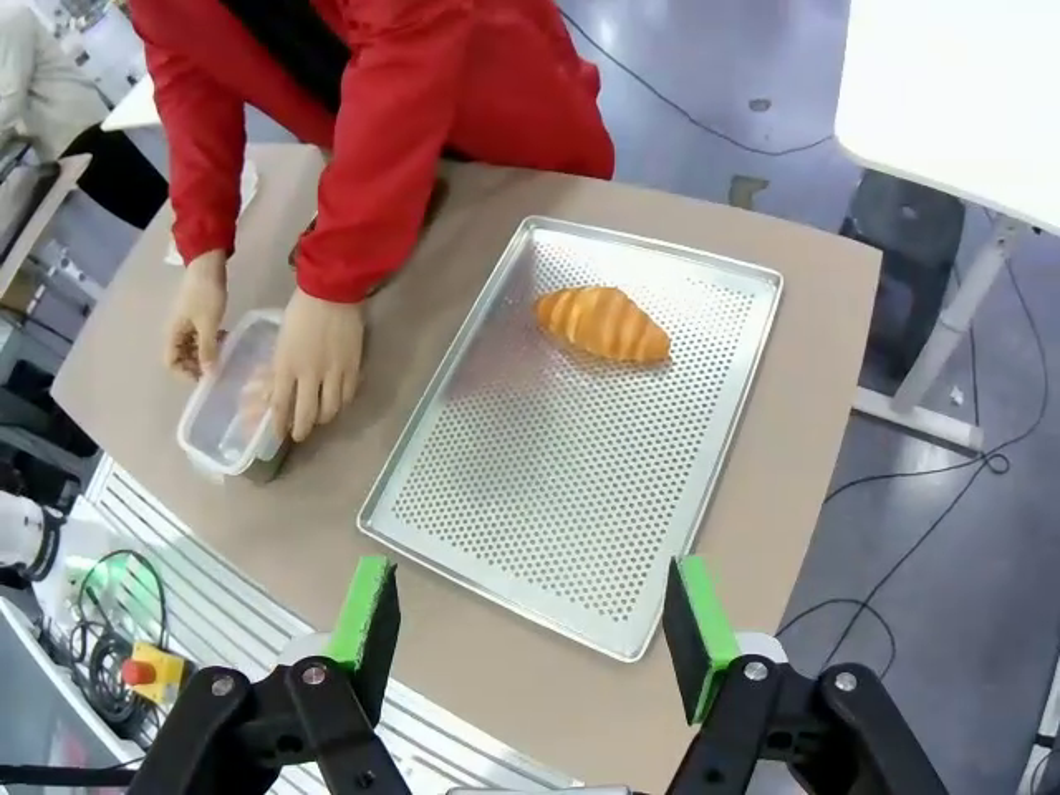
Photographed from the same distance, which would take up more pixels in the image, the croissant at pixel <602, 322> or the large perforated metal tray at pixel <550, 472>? the large perforated metal tray
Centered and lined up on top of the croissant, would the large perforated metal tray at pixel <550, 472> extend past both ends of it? yes
